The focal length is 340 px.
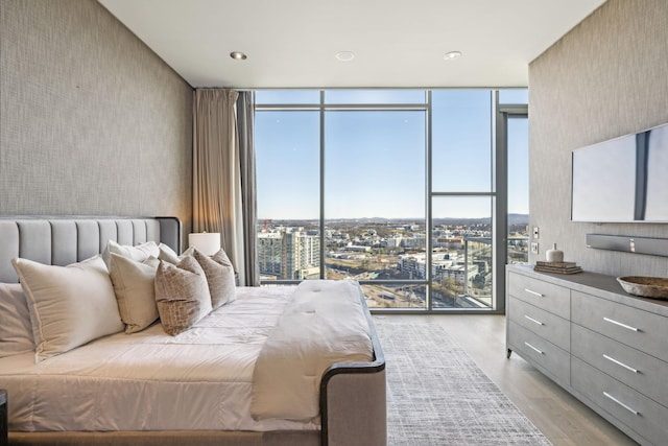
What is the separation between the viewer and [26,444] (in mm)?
1346

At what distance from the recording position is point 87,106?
2.34 meters

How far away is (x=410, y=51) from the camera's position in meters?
3.08

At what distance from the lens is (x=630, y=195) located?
215 cm

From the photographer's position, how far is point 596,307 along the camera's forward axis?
6.46 feet

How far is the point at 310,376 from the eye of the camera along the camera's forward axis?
1403 millimetres

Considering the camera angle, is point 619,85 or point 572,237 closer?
point 619,85

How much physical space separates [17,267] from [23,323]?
0.26m

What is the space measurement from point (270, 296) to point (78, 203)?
1437mm

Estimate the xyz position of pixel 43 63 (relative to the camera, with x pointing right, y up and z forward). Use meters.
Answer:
(-1.69, 0.93, 1.99)

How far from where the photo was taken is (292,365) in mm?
1412

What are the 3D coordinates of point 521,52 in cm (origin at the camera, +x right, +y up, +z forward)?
(170, 154, 311)

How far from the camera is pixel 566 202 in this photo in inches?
112

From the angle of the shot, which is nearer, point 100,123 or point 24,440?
point 24,440

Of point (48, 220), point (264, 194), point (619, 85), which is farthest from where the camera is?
point (264, 194)

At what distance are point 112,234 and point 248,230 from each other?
1.77 meters

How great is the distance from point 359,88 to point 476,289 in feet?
9.39

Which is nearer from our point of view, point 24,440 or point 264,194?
point 24,440

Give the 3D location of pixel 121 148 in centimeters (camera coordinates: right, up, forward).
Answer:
(-167, 58, 270)

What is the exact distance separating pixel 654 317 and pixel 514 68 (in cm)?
272

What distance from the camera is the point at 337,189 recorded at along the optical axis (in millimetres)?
4316

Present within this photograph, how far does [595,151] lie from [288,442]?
2.70 metres

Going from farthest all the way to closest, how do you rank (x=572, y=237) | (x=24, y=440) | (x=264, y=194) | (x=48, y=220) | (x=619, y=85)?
(x=264, y=194), (x=572, y=237), (x=619, y=85), (x=48, y=220), (x=24, y=440)
